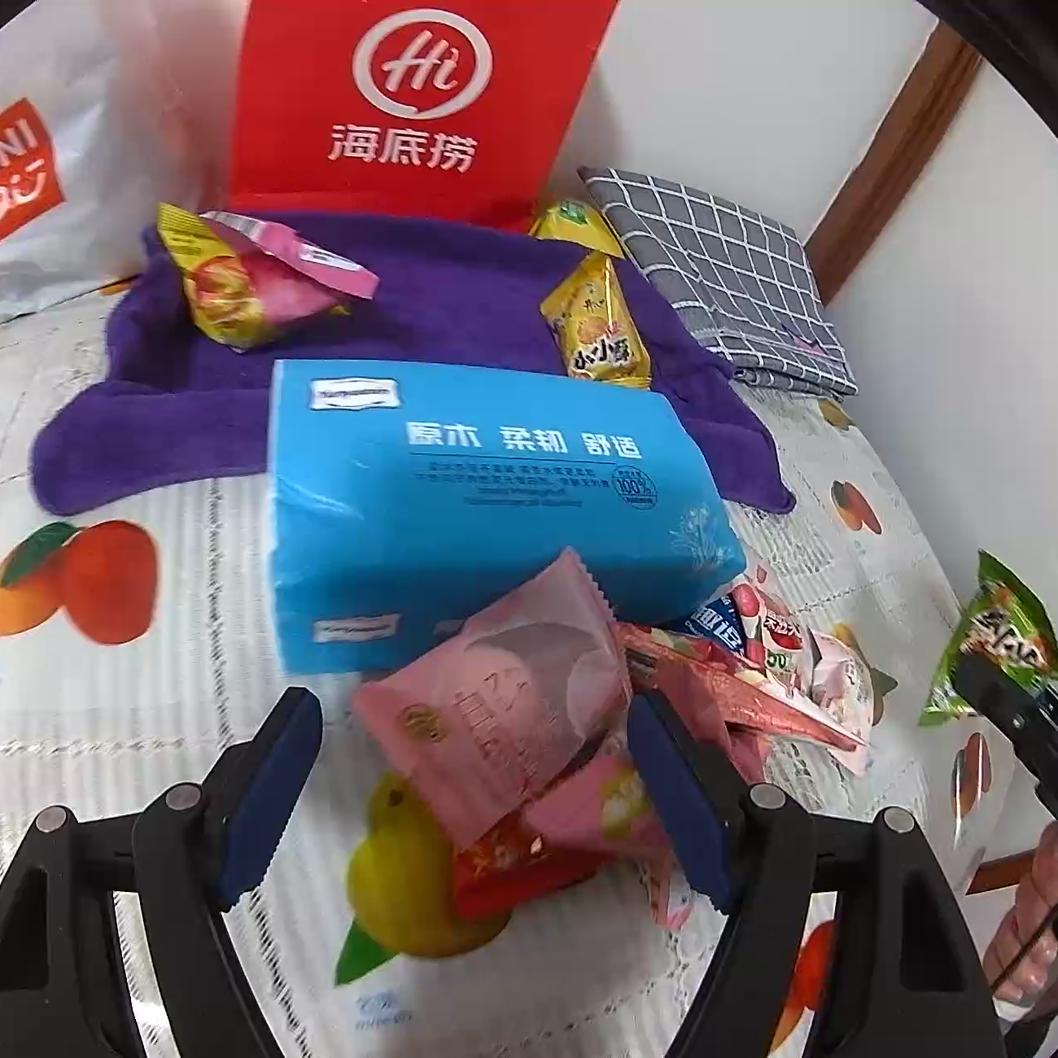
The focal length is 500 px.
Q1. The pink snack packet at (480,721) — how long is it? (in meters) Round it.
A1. 0.06 m

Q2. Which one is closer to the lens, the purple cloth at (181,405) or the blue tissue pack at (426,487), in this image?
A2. The blue tissue pack

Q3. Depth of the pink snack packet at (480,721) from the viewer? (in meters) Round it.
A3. 0.12 m

